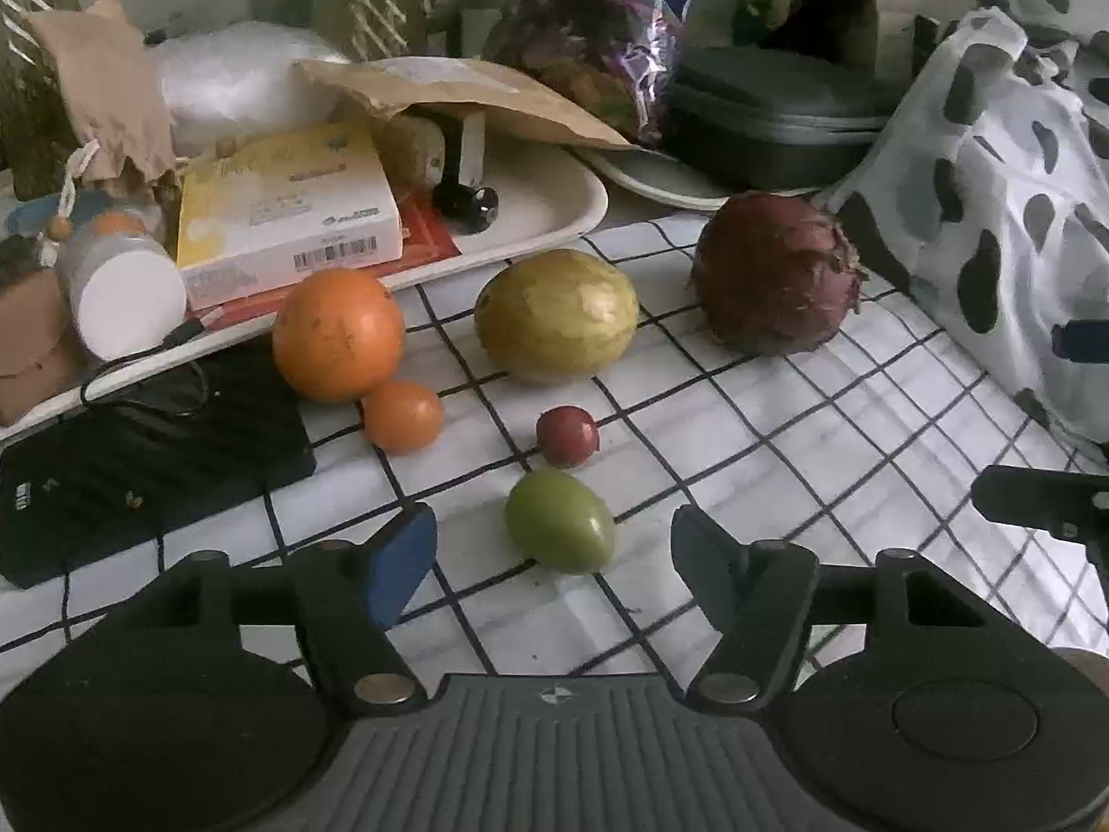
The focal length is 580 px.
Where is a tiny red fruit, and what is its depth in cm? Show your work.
Position in the image: (567, 437)
Edges: (536, 439), (599, 435)
Apparent size = √((599 − 536)² + (439 − 435)²) = 63 px
Physical size ≈ 2.2 cm
Distance = focal length × physical size ÷ apparent size = 580 × 2.2 ÷ 63 = 20.3 cm
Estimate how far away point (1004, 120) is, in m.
0.30
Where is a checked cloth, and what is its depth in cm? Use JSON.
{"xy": [795, 488], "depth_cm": 21.4}
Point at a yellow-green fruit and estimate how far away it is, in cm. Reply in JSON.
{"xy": [557, 315], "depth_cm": 20.4}
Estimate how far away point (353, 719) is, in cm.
5.5
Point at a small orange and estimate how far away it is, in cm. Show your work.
Position in the image: (403, 417)
Edges: (362, 418), (443, 418)
Apparent size = 443 − 362 = 81 px
Physical size ≈ 2.9 cm
Distance = focal length × physical size ÷ apparent size = 580 × 2.9 ÷ 81 = 20.8 cm
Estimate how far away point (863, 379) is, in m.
0.26
